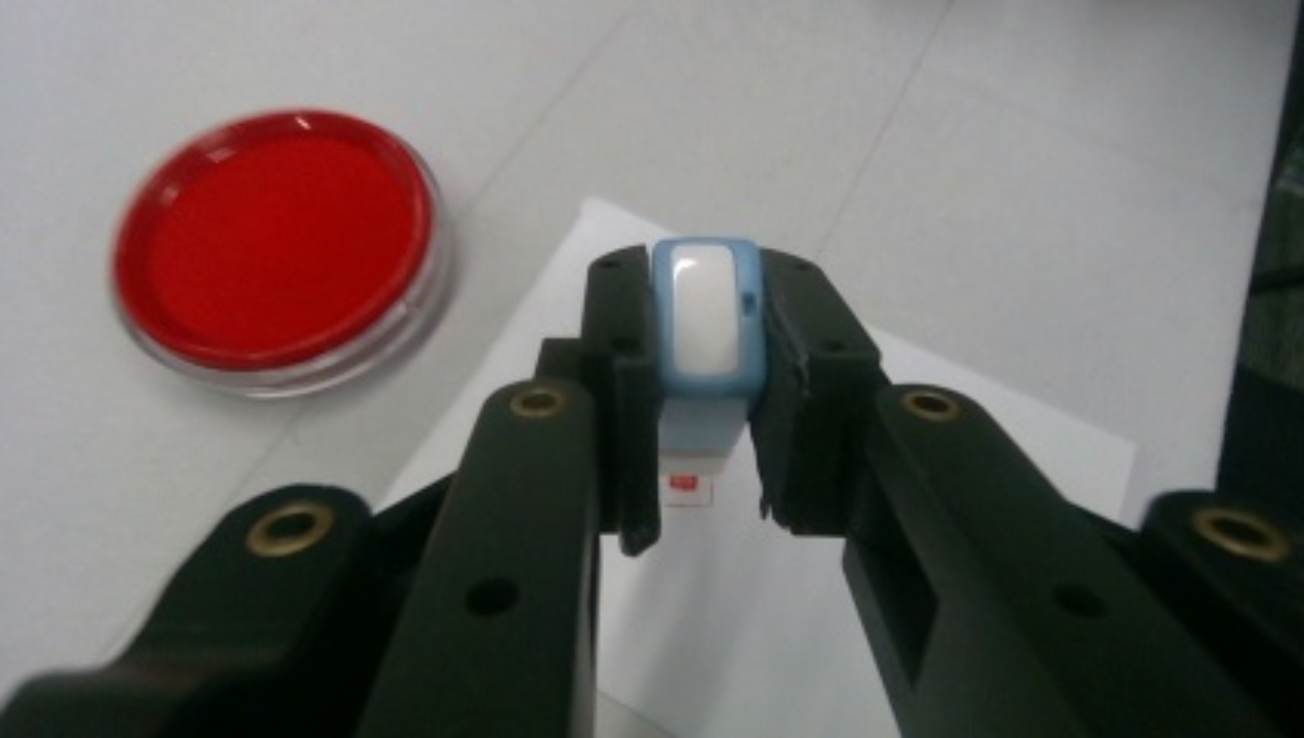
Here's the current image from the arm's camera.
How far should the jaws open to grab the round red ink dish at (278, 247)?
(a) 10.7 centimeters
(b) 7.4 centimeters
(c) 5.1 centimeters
b

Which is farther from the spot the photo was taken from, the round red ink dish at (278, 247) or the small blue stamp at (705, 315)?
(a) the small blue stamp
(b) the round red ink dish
b

